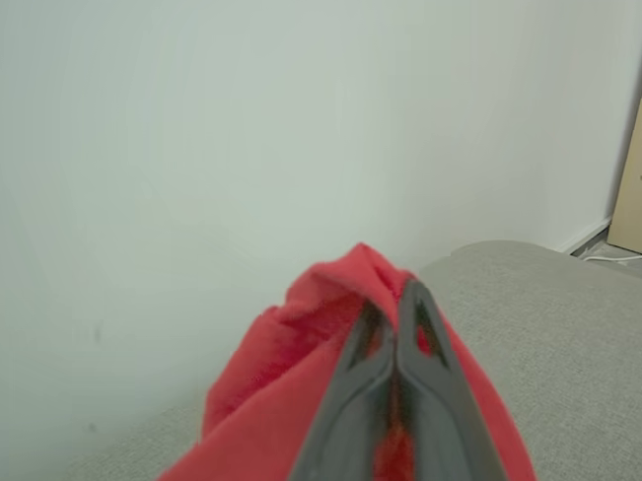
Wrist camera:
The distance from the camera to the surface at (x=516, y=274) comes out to 20in.
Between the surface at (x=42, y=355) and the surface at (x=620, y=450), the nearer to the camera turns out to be the surface at (x=620, y=450).
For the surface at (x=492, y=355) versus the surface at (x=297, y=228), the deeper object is the surface at (x=297, y=228).
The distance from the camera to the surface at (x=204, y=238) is 19in.
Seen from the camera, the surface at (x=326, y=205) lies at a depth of 22in.
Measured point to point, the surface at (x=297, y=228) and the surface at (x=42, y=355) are 10in apart.
